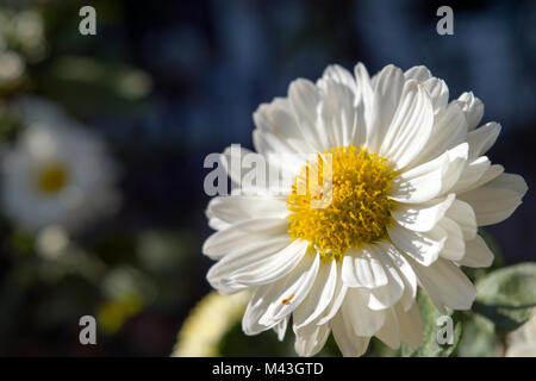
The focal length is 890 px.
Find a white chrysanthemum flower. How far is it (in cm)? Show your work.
Pixel: (368, 210)
Edges: (244, 322), (478, 100)
Size in pixels = √((478 - 244)² + (322 - 100)²) = 323 px
True size ≈ 6.1 cm
Distance = focal length × true size / size in pixels = 890 × 6.1 / 323 = 16.8 cm
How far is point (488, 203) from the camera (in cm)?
16.2
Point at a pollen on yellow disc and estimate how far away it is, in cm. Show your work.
Pixel: (341, 200)
Edges: (306, 239), (380, 157)
Size in pixels = √((380 - 306)² + (239 - 157)²) = 110 px
True size ≈ 2.2 cm
Distance = focal length × true size / size in pixels = 890 × 2.2 / 110 = 17.8 cm
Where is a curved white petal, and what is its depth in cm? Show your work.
Pixel: (256, 264)
Edges: (209, 281), (306, 247)
Size in pixels = √((306 - 209)² + (281 - 247)²) = 103 px
True size ≈ 2.0 cm
Distance = focal length × true size / size in pixels = 890 × 2.0 / 103 = 17.3 cm
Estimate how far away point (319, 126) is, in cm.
18.0
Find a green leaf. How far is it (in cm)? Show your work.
Pixel: (432, 331)
Edges: (430, 299), (431, 356)
Size in pixels = √((431 - 430)² + (356 - 299)²) = 57 px
True size ≈ 1.1 cm
Distance = focal length × true size / size in pixels = 890 × 1.1 / 57 = 17.2 cm
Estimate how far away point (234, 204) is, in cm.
18.2
